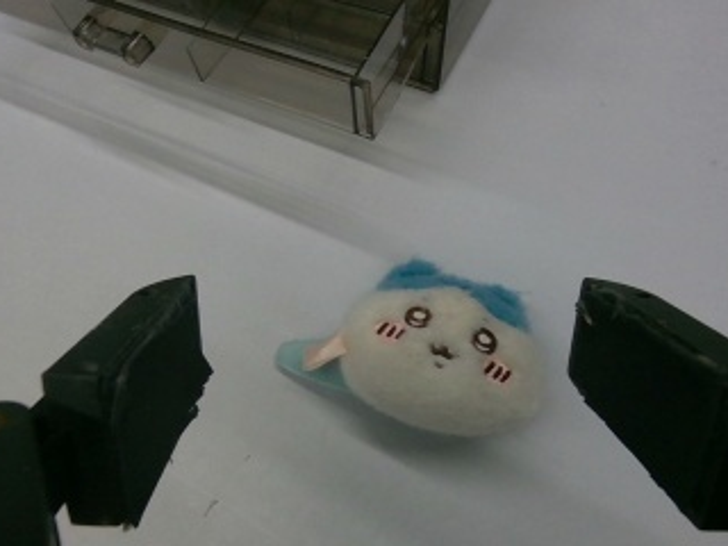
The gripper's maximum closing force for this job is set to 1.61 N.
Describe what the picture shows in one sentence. A white and blue plush toy head with an embroidered face lies on a white surface between two black gripper jaws, with a transparent smoky plastic drawer unit behind it.
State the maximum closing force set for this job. 1.61 N
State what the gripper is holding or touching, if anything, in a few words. Nothing; the jaws are open
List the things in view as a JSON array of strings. ["plush toy head with blue ears", "transparent smoky plastic drawer unit", "black gripper jaws", "white surface"]
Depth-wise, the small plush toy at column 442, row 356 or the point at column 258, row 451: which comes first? The small plush toy at column 442, row 356 and the point at column 258, row 451 differ in depth, and the closer of them is the small plush toy at column 442, row 356.
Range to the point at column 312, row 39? Relative to the camera, the point at column 312, row 39 sits at a depth of 25.8 cm.
